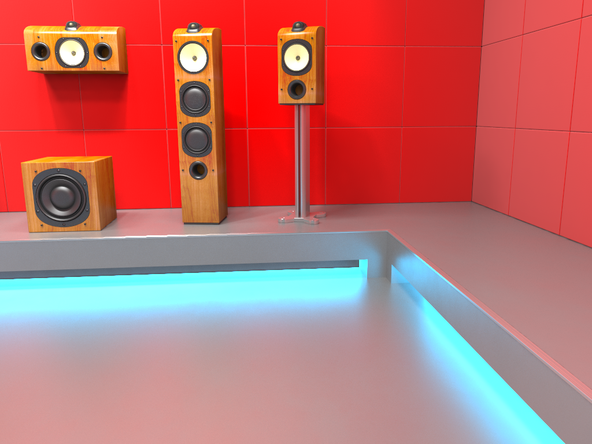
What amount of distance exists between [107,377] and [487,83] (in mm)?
2736

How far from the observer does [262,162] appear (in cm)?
328

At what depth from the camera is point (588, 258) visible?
6.94 feet

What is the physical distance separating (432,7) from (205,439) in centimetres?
286

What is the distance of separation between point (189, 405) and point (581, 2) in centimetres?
234

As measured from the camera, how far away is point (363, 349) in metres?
1.86

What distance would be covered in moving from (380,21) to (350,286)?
1705 mm

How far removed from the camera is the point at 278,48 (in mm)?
2659

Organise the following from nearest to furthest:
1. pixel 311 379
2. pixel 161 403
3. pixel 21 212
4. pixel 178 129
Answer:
pixel 161 403 < pixel 311 379 < pixel 178 129 < pixel 21 212

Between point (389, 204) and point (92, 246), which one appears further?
point (389, 204)

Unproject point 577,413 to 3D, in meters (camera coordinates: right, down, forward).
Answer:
(0.62, 0.42, 1.12)

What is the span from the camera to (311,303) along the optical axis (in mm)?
2316

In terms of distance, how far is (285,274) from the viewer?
8.97ft

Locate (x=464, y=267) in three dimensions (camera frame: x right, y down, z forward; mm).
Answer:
(657, 177, 1998)

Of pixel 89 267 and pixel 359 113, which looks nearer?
pixel 89 267

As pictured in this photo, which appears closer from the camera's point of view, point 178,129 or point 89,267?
point 89,267

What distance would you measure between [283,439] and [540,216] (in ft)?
6.36

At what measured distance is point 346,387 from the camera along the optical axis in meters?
1.61

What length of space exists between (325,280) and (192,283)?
0.68 m

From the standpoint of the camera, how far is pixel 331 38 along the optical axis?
317 centimetres

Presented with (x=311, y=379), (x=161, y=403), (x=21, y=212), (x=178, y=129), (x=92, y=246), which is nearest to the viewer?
(x=161, y=403)

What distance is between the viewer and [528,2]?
8.90 feet

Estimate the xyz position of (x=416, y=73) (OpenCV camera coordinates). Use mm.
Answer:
(766, -947, 3260)
